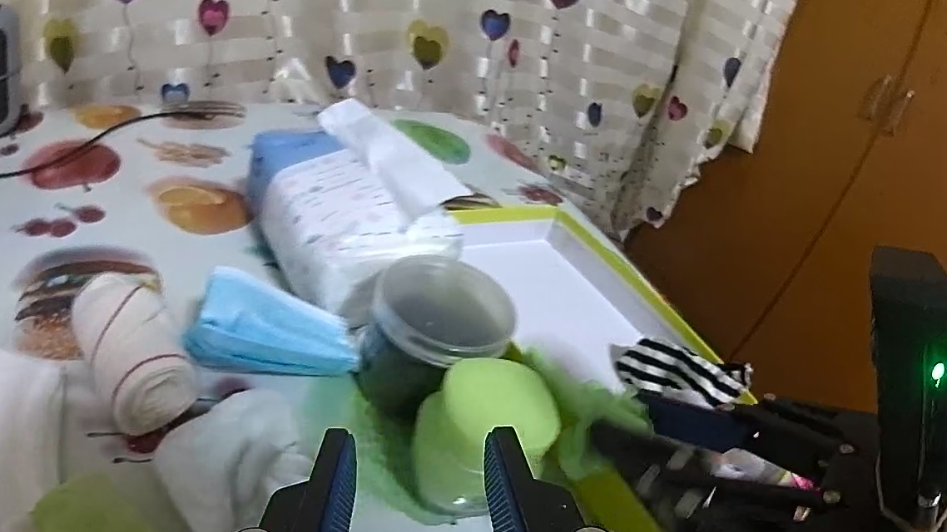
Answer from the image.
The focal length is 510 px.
- Any idea how far the blue face mask at <249, 325> is from the green towel at <82, 520>? Round it. Say it as you would aloud.
- Four inches.
- Estimate the distance between the camera and the green towel at <82, 520>. Round it. Say it as you would aloud.
- Five inches.
